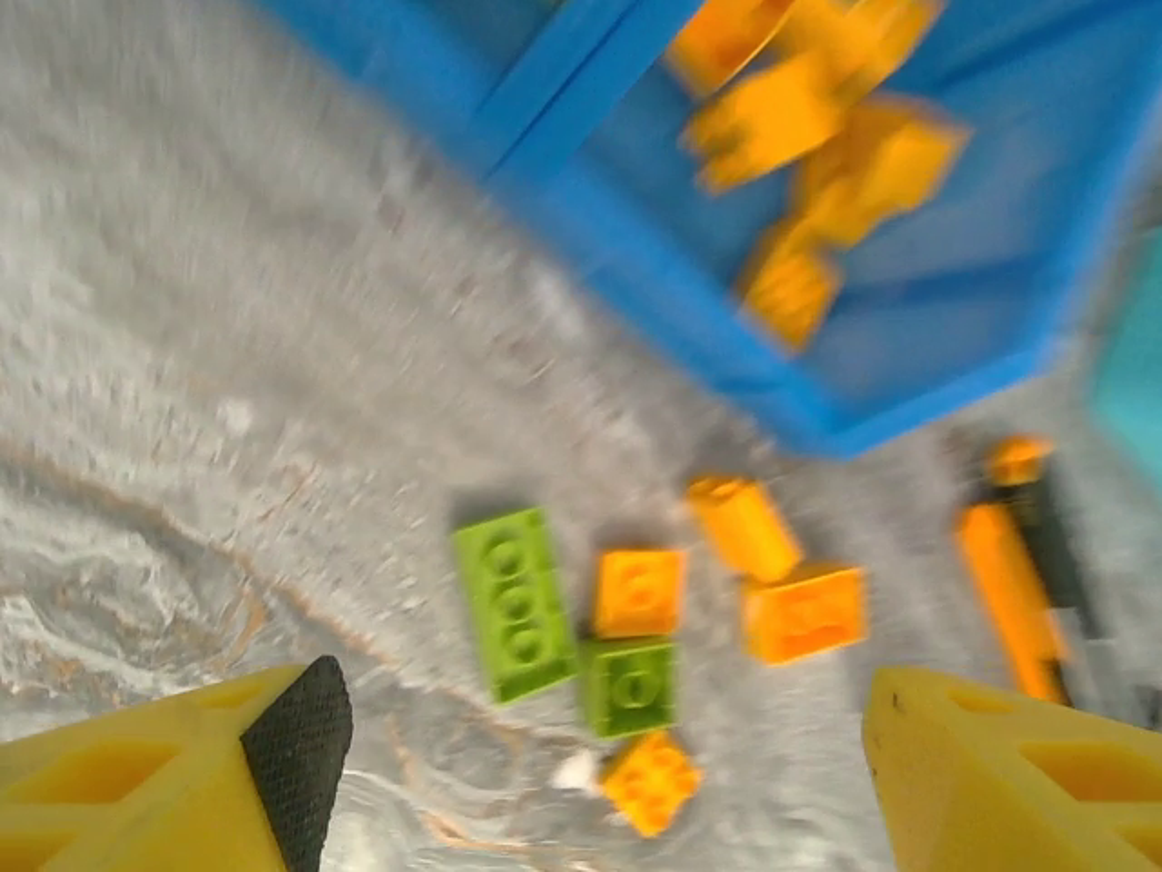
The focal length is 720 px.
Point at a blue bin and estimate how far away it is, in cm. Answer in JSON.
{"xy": [554, 104], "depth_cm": 18.1}
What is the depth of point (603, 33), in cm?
16.6
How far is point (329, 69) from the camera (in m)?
0.227
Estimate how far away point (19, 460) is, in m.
0.196
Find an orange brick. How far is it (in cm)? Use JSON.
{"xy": [640, 582], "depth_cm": 26.6}
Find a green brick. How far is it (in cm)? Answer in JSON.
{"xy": [502, 553], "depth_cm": 24.5}
